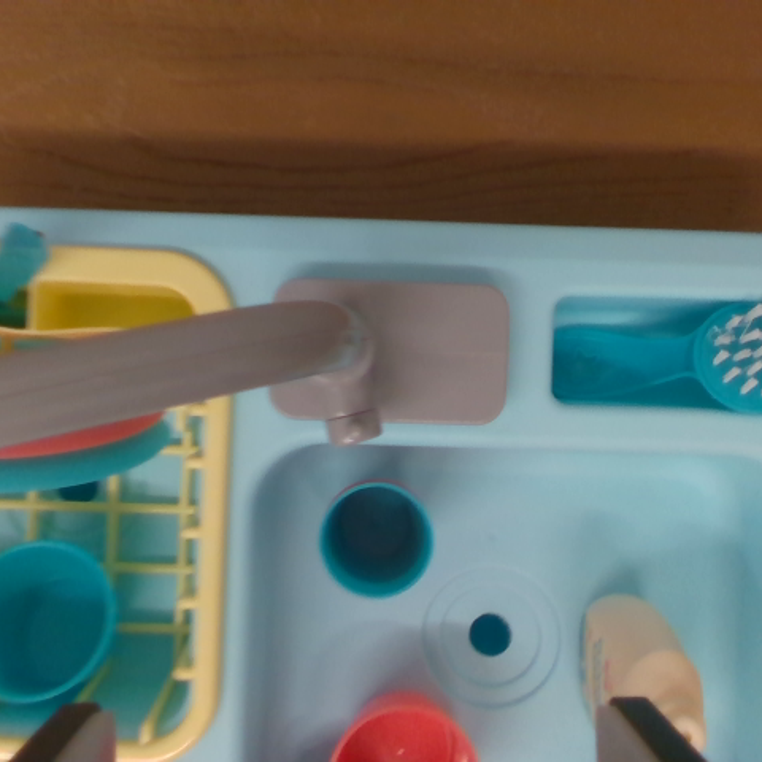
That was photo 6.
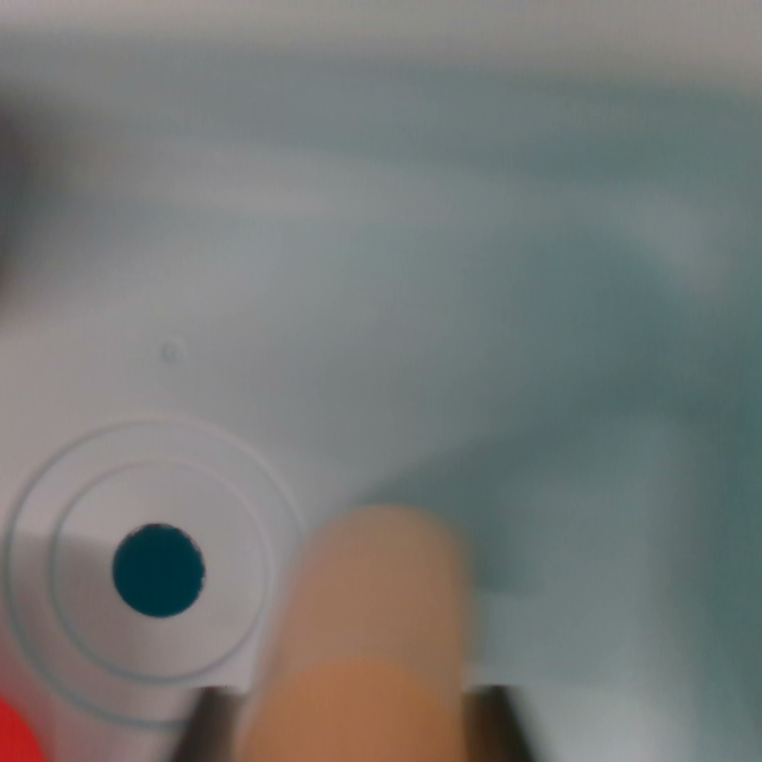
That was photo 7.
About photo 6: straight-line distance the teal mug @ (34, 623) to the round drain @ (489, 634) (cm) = 19
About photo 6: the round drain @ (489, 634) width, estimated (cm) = 6
